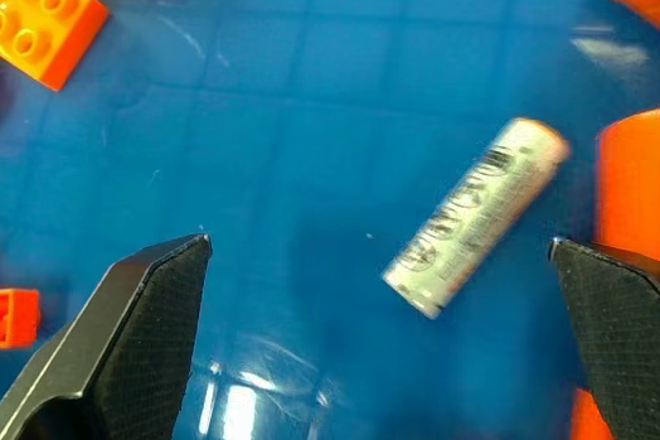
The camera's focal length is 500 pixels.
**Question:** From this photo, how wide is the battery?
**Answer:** approximately 15 millimeters

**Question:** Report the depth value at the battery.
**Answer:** approximately 112 millimeters

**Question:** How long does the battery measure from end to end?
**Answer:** approximately 51 millimeters

